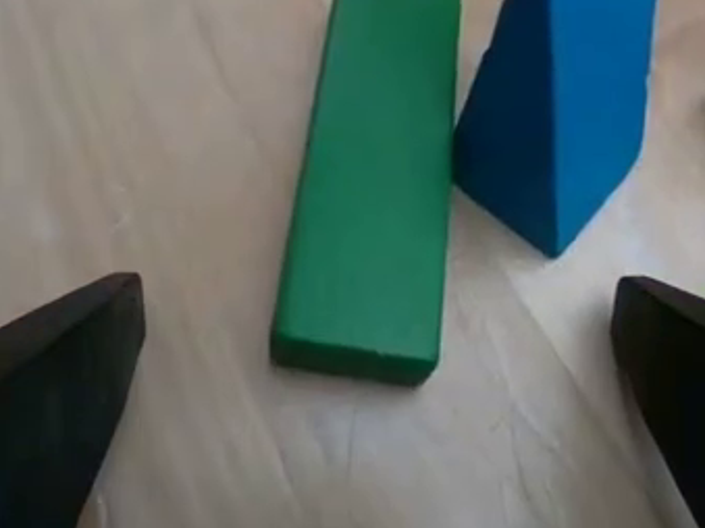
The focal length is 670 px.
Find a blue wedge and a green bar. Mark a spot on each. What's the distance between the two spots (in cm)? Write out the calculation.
Blue wedge: at (572, 55), depth ≈ 9.2 cm
Green bar: at (373, 169), depth ≈ 10.6 cm
Offset across the image ≈ 3.1 cm
Depth offset = 10.6 - 9.2 = 1.4 cm
Total distance = √(offset across the image² + depth offset²) = √(3.1² + 1.4²) = 3.4 cm
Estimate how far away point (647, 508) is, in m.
0.10
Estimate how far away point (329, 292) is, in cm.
9.6
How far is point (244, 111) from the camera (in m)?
0.13
